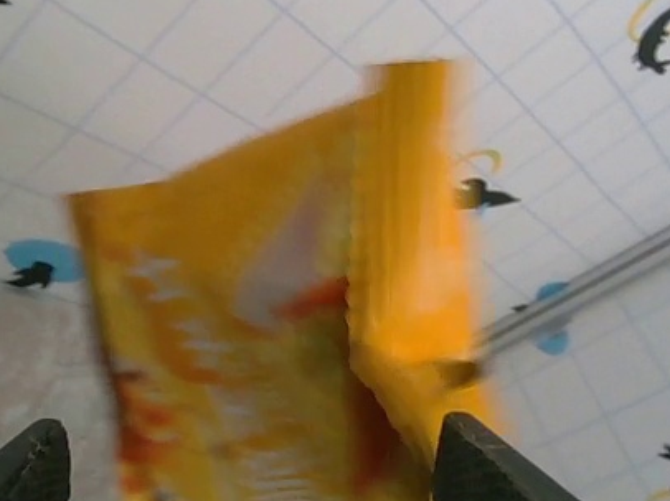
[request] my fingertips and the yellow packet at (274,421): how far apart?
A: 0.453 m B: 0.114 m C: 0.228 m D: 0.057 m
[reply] D
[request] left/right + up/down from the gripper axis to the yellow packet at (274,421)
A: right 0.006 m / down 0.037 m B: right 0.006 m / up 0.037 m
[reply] A
